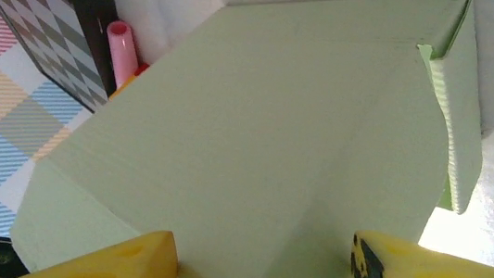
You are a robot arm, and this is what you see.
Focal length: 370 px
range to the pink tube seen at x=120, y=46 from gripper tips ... 0.319 meters.
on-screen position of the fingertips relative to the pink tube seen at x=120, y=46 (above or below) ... Below.
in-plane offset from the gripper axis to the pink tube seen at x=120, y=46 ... Left by 0.139 meters, then down by 0.029 meters.
